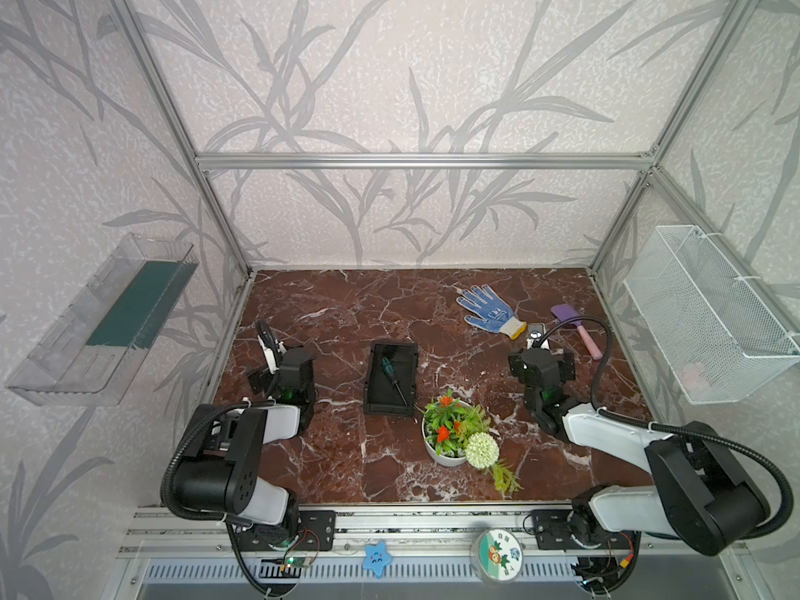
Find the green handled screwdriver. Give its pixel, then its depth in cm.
(386, 364), 97.8 cm
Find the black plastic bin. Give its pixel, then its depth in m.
(390, 386), 0.960 m
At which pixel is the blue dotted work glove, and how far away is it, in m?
(494, 316), 1.107 m
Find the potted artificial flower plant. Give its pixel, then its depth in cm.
(457, 431), 70.0 cm
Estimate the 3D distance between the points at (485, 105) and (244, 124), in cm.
59.0
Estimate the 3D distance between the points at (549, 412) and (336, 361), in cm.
56.8
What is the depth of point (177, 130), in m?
0.874
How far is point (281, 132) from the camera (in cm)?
92.2
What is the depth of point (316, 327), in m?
1.086
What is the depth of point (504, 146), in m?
0.962
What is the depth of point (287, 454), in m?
0.855
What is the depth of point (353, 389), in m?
0.957
